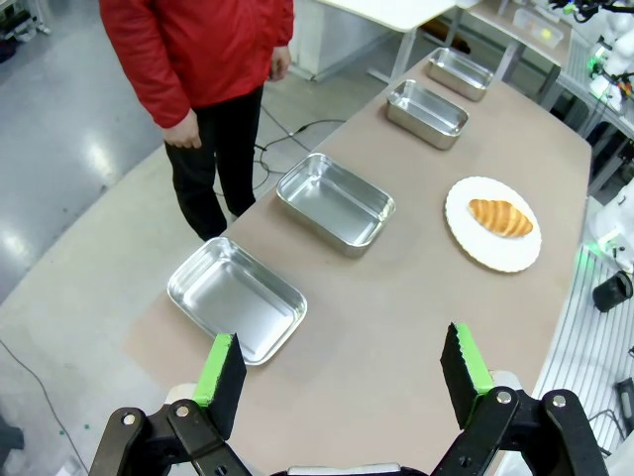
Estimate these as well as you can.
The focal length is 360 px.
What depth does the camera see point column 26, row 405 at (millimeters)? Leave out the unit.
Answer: 1092
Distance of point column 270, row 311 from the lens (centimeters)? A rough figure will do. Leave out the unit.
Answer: 54
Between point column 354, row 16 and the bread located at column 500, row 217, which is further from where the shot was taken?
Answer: point column 354, row 16
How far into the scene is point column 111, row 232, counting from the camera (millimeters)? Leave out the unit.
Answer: 1567
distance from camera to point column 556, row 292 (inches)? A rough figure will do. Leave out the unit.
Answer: 24
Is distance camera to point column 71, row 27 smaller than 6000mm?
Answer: yes
